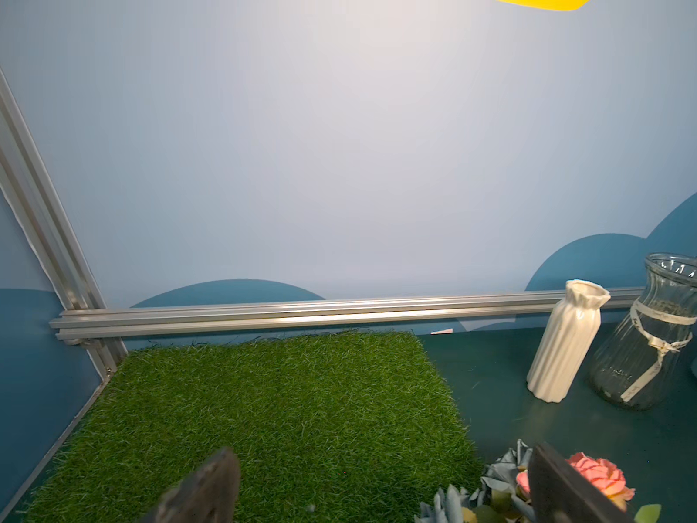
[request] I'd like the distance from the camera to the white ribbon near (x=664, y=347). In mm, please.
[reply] 388 millimeters.
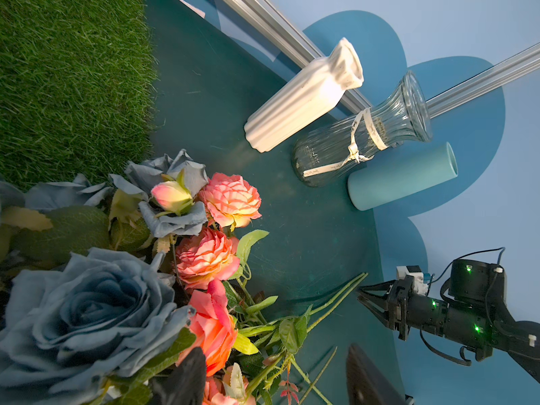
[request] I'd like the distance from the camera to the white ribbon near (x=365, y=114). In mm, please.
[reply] 345 millimeters.
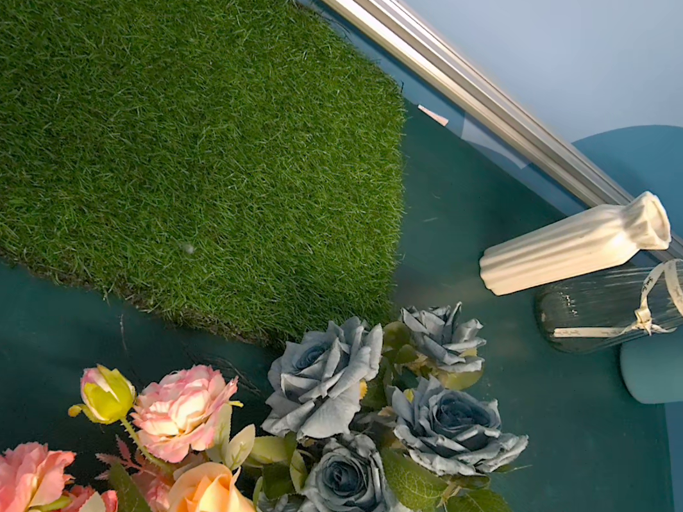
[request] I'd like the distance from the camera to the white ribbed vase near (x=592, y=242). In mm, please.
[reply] 417 millimeters.
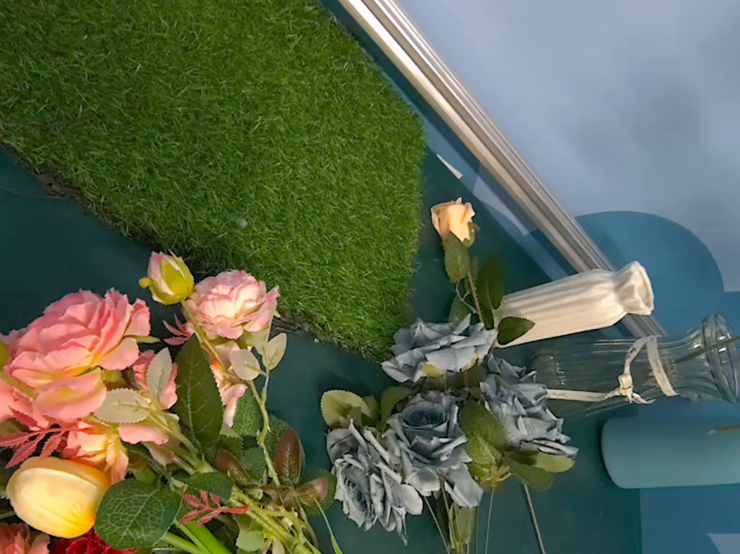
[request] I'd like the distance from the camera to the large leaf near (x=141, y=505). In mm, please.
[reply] 243 millimeters.
